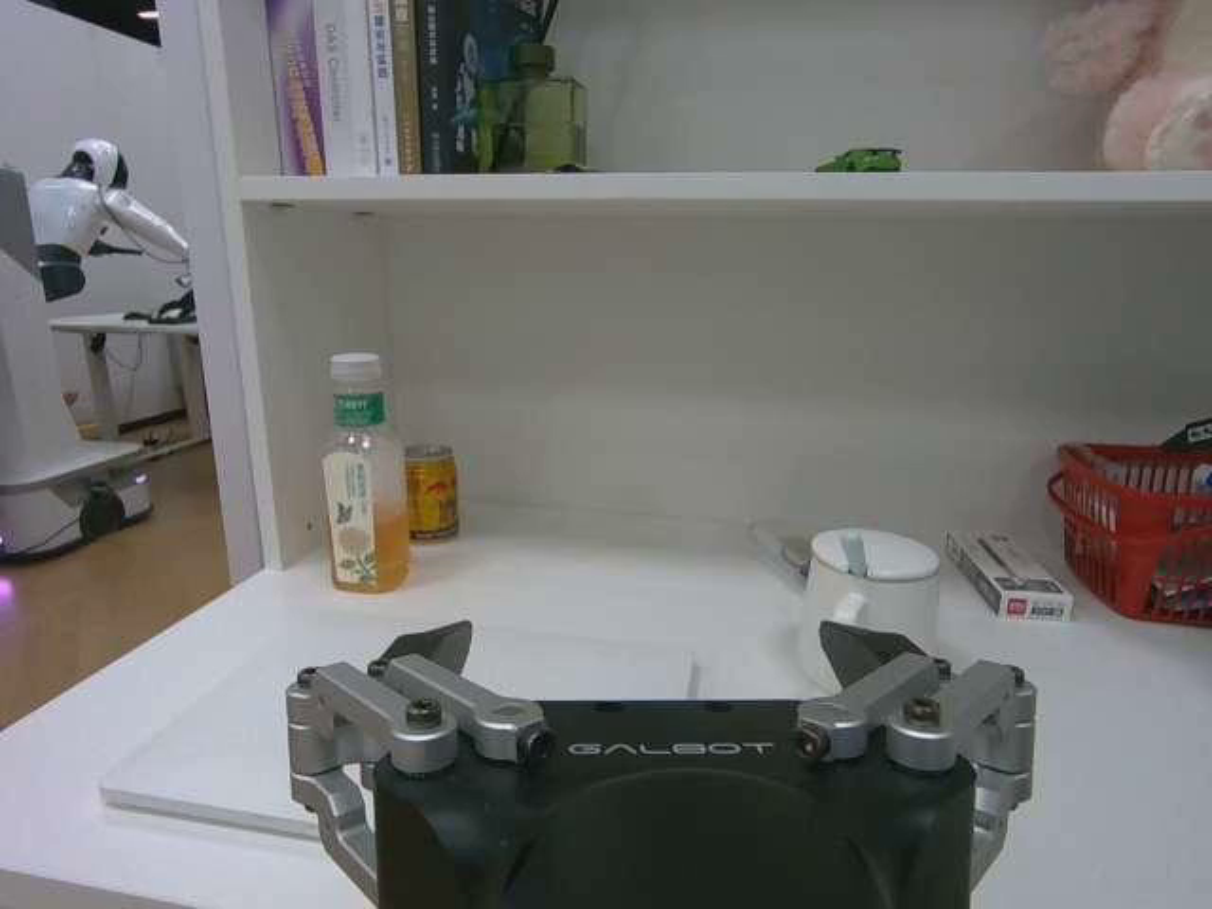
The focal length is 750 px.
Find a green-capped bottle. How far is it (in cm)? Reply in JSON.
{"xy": [364, 476], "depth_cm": 61.7}
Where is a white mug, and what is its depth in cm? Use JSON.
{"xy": [872, 589], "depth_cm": 47.6}
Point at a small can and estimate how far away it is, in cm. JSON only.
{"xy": [432, 493], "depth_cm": 74.3}
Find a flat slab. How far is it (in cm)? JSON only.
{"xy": [256, 737], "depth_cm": 43.4}
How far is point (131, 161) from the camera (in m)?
3.919
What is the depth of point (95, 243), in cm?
286.5
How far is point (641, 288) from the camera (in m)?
0.793
